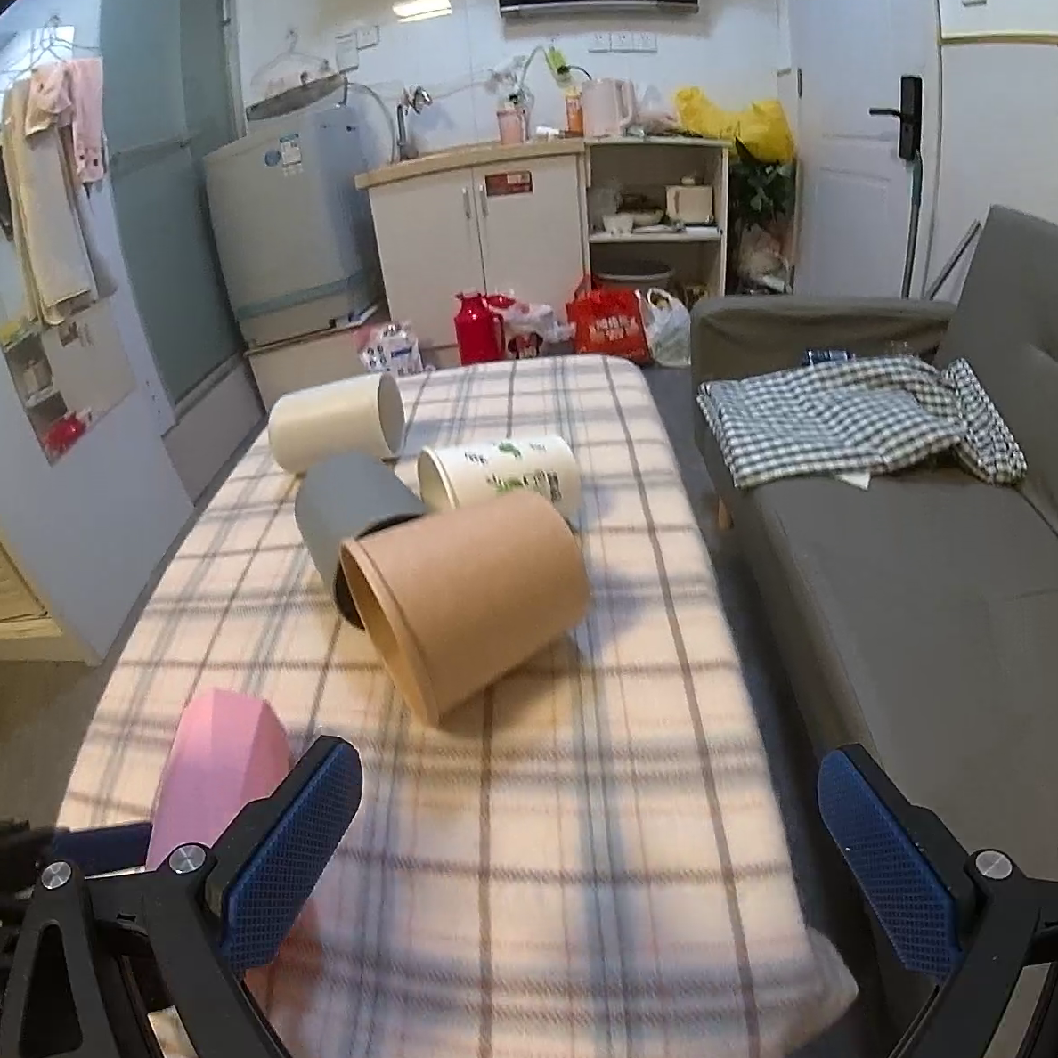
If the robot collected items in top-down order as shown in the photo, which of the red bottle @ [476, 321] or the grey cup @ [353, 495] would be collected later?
The grey cup
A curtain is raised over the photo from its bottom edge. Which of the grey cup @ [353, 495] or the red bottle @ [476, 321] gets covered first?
The grey cup
